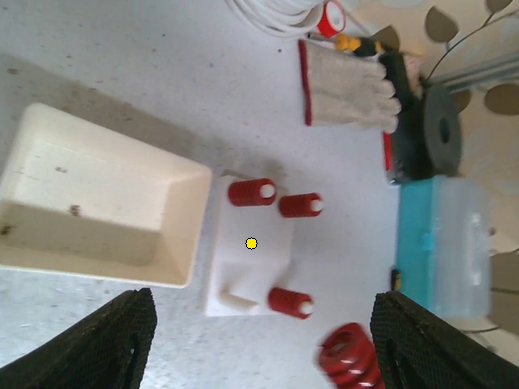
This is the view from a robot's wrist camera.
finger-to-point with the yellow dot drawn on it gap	293 millimetres
